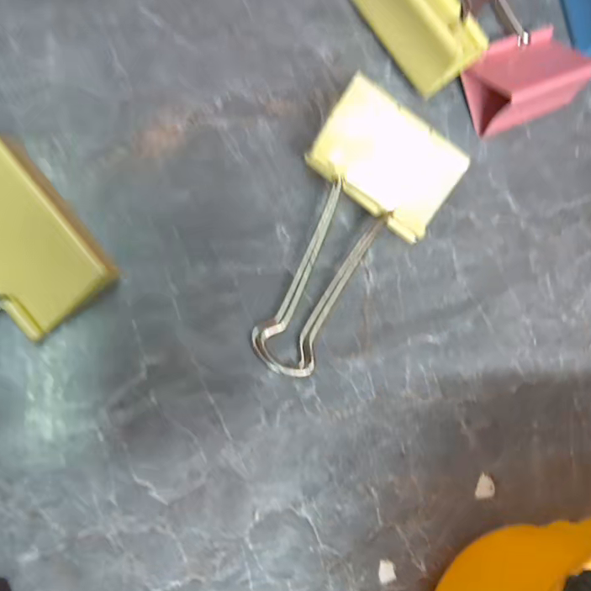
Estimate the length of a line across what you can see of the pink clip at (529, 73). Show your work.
Real span ≈ 5.1 cm
Endpoints: (467, 100), (580, 53)
Span in the image = √((580 - 467)² + (100 - 53)²) = 122 px
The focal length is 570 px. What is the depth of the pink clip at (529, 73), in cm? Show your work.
Depth = focal length × real span / span in the image = 570 × 5.1 / 122 = 23.8 cm
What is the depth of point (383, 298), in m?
0.214
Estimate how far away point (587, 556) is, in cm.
15.3
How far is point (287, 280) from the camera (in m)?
0.204
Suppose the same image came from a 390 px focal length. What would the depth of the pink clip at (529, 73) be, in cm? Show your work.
Depth = focal length × real span / span in the image = 390 × 5.1 / 122 = 16.3 cm
